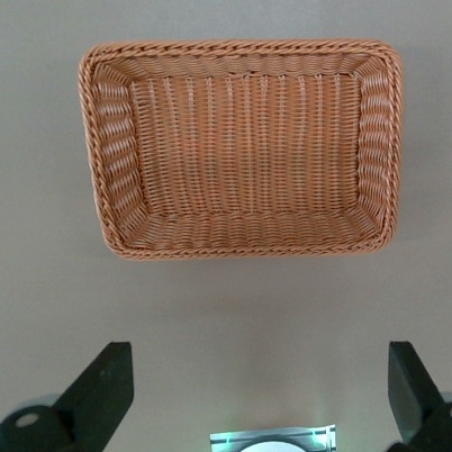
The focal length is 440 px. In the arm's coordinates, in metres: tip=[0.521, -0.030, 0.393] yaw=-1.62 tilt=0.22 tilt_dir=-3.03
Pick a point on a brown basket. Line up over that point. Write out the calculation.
Brown basket: pixel (241, 47)
Spot straight below the gripper: (268, 141)
Gap right in the image ≈ -0.024 m
Gap up in the image ≈ 0.112 m
Image right, in the arm's axes = (cos(yaw), sin(yaw)) = (cos(-1.62), sin(-1.62)) = (-0.049, -0.999)
Image up, in the arm's axes = (-sin(yaw), cos(yaw)) = (0.999, -0.049)
Move = gap right · image right + gap up · image up = -0.024 · (-0.049, -0.999) + 0.112 · (0.999, -0.049) = (0.113, 0.018) m
New position = tip + move = (0.521, -0.030) + (0.113, 0.018) = (0.634, -0.012) m
Length of the move = √(0.113² + 0.018²) = 0.114 m
Lined up before the move (within 0.02 m)? 0.114 ≥ 0.02, so no
